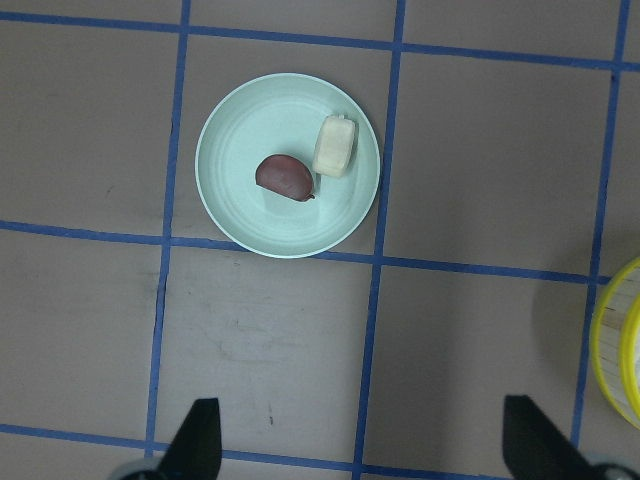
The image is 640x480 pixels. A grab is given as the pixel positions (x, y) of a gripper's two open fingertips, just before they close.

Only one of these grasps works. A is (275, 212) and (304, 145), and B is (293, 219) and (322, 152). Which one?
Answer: A

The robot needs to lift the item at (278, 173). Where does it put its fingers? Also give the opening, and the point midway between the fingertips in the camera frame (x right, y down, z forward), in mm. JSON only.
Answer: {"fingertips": [[276, 204], [298, 151]], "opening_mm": 63, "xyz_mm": [-40, -68, 512]}

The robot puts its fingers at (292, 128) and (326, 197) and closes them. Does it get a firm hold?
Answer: No

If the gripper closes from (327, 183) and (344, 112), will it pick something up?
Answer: Yes

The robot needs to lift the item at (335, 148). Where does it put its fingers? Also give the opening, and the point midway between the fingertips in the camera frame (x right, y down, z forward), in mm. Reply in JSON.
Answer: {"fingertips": [[307, 141], [360, 154]], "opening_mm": 60, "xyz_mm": [11, -101, 511]}

